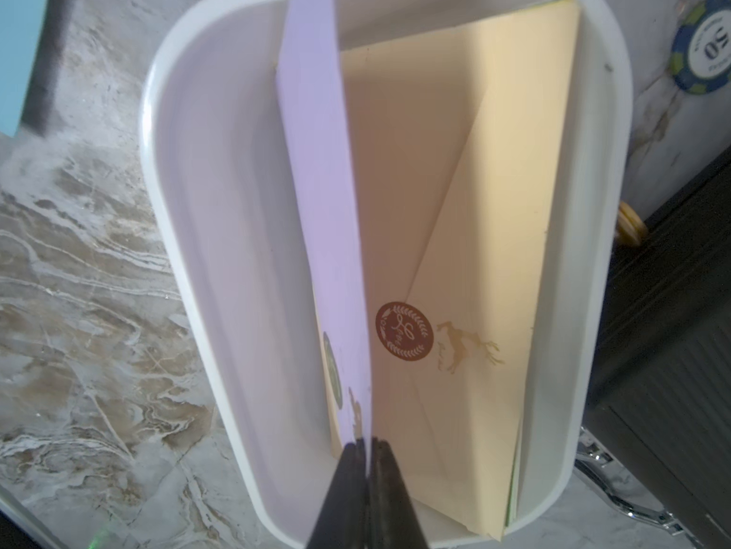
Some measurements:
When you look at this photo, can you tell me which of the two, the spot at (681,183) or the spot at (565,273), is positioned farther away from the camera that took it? spot at (681,183)
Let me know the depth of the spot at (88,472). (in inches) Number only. 9.2
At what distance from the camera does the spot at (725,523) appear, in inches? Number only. 7.4
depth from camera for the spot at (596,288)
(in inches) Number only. 4.9
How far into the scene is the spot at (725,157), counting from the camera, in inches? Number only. 6.5
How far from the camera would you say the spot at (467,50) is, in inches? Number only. 3.9
